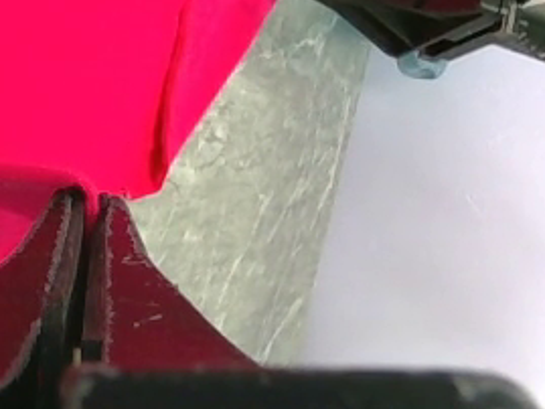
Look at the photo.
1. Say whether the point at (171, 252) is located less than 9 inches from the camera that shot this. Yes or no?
no
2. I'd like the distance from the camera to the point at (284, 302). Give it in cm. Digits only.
82.5
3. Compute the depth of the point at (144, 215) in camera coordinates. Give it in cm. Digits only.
49.5
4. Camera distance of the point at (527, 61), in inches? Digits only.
34.9
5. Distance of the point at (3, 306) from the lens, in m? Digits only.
0.088
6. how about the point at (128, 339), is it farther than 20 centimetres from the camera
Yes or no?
no
